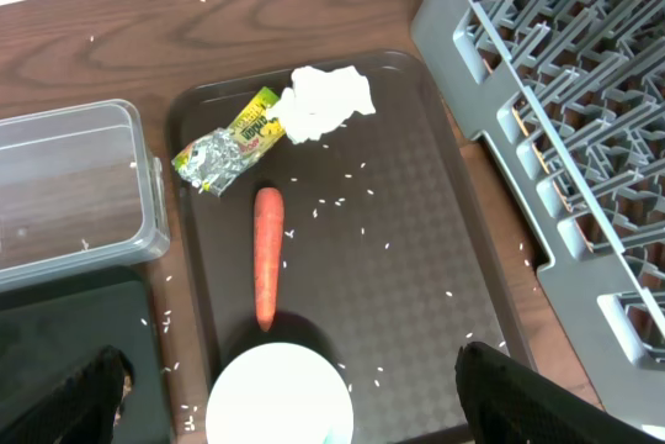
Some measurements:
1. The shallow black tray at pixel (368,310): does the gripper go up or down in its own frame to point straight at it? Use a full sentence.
To aim directly at the shallow black tray at pixel (368,310), the end effector must shift, in its own frame, down.
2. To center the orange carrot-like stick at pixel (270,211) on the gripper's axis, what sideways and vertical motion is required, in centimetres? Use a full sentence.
In gripper coordinates, pointing the fingers straight at the orange carrot-like stick at pixel (270,211) calls for a shift of 2.0 centimetres left and 8.9 centimetres down.
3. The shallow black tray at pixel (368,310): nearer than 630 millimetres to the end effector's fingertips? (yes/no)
Yes
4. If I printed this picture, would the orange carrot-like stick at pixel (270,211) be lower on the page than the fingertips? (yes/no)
No.
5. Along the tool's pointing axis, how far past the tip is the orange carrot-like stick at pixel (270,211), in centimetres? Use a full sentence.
The orange carrot-like stick at pixel (270,211) lies ahead of the gripper tips, along the gripper axis, by 28.1 centimetres.
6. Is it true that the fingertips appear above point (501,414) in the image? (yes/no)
Yes.
